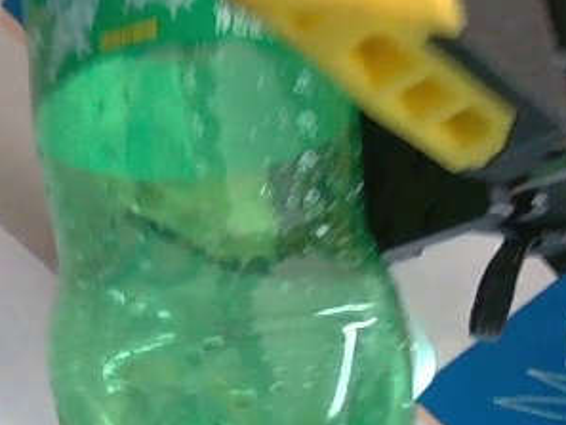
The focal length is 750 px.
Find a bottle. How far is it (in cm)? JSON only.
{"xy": [229, 332], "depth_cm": 11.4}
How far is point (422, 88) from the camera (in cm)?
13.6
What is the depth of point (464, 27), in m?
0.119
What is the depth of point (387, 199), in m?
0.189
